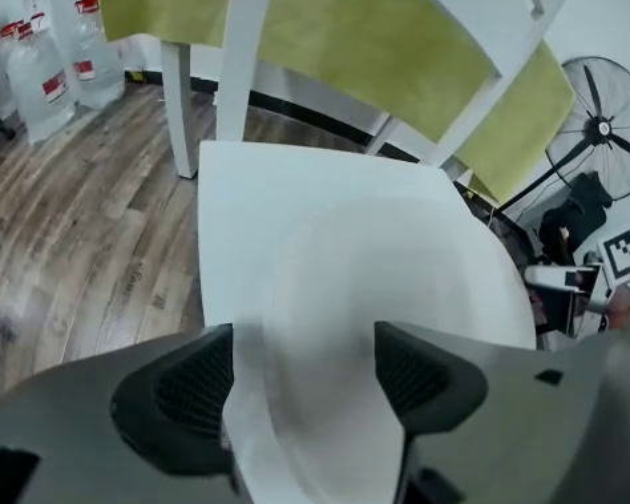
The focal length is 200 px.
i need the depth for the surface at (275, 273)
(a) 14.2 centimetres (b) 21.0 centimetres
(a) 14.2 centimetres
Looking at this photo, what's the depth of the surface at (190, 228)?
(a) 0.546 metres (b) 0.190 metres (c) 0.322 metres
(a) 0.546 metres
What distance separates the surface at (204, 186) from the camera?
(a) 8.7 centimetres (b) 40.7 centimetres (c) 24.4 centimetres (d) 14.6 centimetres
(d) 14.6 centimetres
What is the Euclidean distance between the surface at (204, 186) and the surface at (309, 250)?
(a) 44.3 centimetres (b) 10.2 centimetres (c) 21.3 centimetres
(b) 10.2 centimetres
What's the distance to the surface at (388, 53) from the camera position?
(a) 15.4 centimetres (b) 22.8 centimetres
(b) 22.8 centimetres
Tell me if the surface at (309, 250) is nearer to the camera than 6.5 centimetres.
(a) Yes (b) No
(b) No
